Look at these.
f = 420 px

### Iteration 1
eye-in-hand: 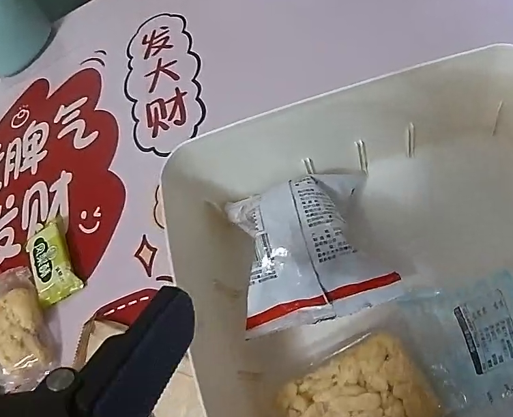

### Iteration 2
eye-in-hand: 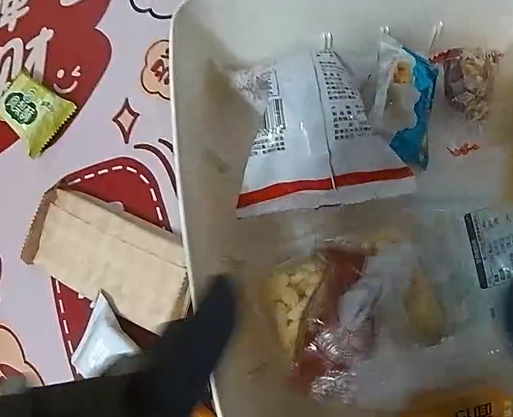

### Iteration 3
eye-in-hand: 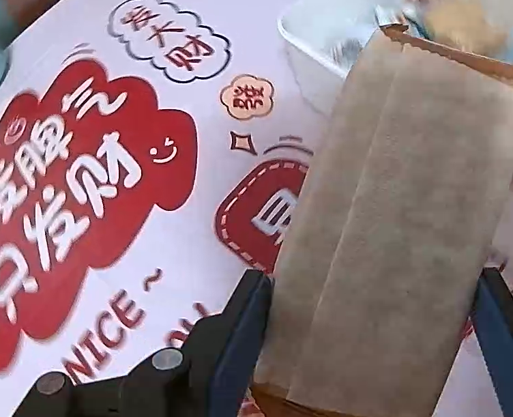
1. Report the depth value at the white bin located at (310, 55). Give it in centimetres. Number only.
27.9
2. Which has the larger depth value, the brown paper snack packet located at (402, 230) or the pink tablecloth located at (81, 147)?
pink tablecloth
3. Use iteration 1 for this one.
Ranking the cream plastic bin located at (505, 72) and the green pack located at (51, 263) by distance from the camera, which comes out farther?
green pack
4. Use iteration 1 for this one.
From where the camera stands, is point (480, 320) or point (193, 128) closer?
point (480, 320)
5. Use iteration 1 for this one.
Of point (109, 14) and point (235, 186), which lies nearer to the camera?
point (235, 186)
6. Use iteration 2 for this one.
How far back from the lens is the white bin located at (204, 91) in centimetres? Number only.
21.8
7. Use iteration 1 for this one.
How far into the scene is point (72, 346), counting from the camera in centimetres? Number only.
31.0
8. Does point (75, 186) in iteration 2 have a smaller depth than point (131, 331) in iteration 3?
Yes
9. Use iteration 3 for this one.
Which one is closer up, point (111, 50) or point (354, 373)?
point (354, 373)
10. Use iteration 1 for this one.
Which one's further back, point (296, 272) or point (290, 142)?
point (290, 142)
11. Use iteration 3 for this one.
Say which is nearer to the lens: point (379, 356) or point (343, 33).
point (379, 356)
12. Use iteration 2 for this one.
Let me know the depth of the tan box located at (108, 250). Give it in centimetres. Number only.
24.2
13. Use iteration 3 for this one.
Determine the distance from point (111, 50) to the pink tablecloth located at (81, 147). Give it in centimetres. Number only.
13.5
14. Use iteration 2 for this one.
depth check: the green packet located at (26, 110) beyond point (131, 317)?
Yes
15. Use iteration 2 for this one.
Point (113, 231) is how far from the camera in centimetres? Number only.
24.4
